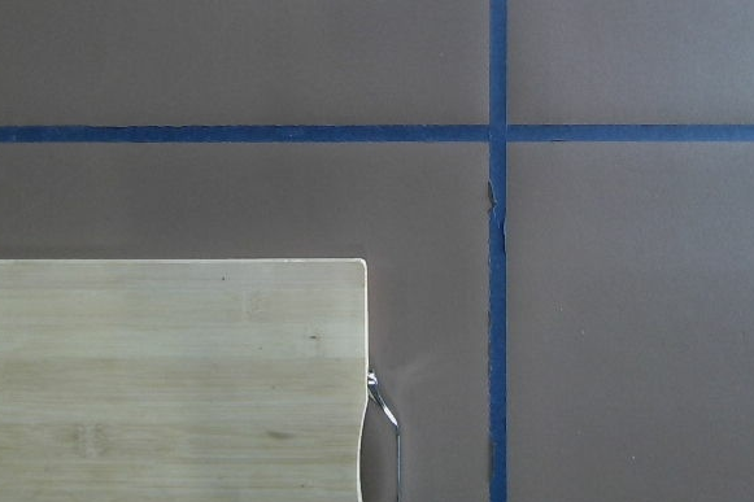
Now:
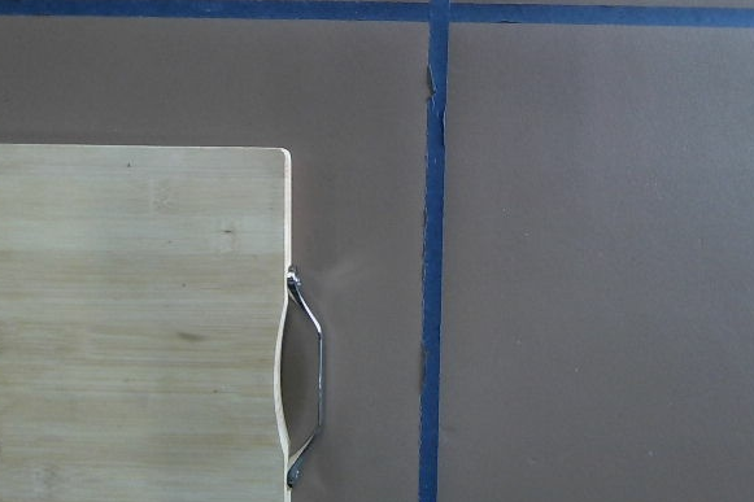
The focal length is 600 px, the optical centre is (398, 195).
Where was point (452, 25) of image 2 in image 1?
[509, 144]
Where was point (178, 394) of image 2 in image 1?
[268, 490]
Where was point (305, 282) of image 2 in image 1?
[382, 380]
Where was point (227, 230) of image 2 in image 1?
[313, 336]
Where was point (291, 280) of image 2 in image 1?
[370, 381]
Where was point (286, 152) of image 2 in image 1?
[364, 262]
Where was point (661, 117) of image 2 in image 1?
[701, 223]
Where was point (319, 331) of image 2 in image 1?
[396, 426]
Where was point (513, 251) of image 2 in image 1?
[571, 347]
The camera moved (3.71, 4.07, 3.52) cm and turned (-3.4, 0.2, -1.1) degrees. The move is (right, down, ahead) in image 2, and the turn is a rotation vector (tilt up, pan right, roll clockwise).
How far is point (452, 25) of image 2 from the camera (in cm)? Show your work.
Same point in image 1: (509, 144)
Lens distortion: small
Without the rotation = (509, 144) rotated by (3.4, -0.2, 1.1) degrees = (509, 110)
Parallax in y = 110 − 25 = 85 px
Pixels from centre = 110 − 195 = -85 px
Depth = (focal length × move down − pixels from centre × move ahead) ÷ parallax = (600 × 4.07 − (-85) × 3.52) ÷ 85 = (2442 − (-299.2)) ÷ 85 = 2741.2 ÷ 85 = 32.2 cm
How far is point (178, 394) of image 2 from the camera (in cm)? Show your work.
Same point in image 1: (268, 490)
Lens distortion: small
Without the rotation = (268, 490) rotated by (3.4, -0.2, 1.1) degrees = (264, 445)
Parallax in x = 264 − 178 = 86 px
Pixels from centre = 264 − 398 = -134 px
Depth = (focal length × move right − pixels from centre × move ahead) ÷ parallax = (600 × 3.71 − (-134) × 3.52) ÷ 86 = (2226 − (-471.68)) ÷ 86 = 2697.68 ÷ 86 = 31.4 cm
